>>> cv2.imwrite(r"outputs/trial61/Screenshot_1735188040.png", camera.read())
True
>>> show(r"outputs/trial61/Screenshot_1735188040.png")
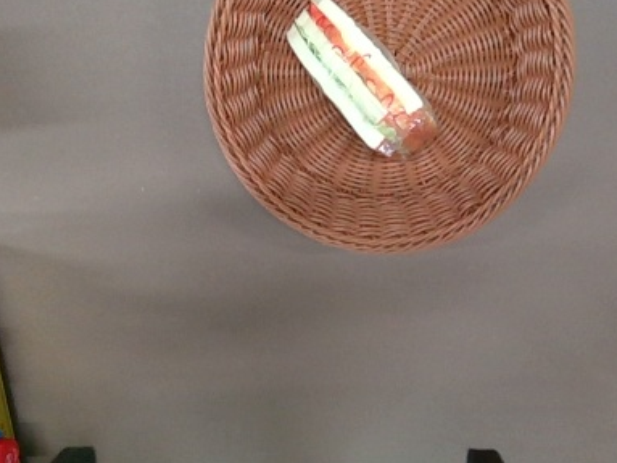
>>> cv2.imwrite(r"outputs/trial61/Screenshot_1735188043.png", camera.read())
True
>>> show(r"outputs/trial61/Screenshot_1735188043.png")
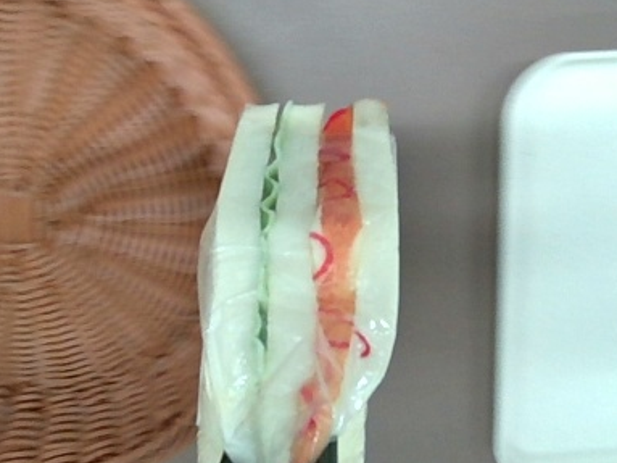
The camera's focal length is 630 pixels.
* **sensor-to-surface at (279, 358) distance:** 14.2 centimetres
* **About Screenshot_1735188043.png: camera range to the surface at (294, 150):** 18.7 centimetres
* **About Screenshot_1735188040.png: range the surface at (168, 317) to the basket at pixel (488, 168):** 34.3 centimetres
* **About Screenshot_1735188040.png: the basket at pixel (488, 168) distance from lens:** 54.0 centimetres
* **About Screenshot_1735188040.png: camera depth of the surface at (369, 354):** 63.0 centimetres
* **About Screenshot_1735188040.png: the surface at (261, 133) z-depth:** 55.2 centimetres
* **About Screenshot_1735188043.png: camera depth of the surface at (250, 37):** 32.8 centimetres
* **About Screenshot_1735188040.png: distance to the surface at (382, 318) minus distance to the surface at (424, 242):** 8.3 centimetres
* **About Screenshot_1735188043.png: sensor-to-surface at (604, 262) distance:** 35.5 centimetres
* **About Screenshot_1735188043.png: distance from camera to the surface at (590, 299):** 36.2 centimetres
